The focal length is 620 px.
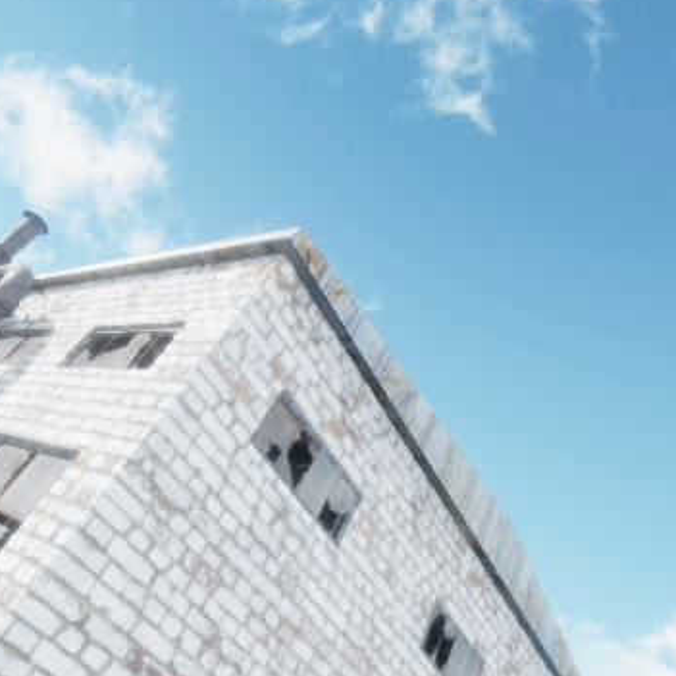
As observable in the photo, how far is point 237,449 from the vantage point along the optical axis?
29.6ft

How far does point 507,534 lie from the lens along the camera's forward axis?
15380 millimetres

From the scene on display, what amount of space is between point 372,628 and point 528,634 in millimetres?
6992

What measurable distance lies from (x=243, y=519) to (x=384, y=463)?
11.9 feet

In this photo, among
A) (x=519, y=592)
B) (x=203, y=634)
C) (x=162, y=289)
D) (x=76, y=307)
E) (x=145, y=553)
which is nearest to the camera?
(x=145, y=553)

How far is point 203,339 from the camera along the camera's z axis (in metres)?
8.96

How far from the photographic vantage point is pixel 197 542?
8428 mm

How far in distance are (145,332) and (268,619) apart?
4.94 meters

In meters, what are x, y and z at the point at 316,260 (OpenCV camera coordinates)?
(-0.39, -1.26, 10.03)

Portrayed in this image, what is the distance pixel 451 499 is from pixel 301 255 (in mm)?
6575

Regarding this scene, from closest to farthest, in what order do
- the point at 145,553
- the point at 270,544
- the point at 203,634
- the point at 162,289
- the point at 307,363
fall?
the point at 145,553 → the point at 203,634 → the point at 270,544 → the point at 307,363 → the point at 162,289

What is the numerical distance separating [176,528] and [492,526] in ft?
29.0

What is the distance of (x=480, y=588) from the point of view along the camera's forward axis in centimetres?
1488

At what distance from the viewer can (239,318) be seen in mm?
9073

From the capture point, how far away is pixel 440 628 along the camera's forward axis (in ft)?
67.0

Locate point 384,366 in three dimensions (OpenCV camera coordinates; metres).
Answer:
(0.79, 0.52, 11.49)

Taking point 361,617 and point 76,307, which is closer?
point 361,617

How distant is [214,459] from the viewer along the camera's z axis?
8676 mm

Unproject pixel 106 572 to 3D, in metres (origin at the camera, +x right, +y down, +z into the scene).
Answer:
(-2.79, 2.80, 7.35)

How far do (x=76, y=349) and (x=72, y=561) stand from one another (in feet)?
16.8

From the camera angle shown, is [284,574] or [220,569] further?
[284,574]

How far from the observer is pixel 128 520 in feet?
24.9

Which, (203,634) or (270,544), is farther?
(270,544)
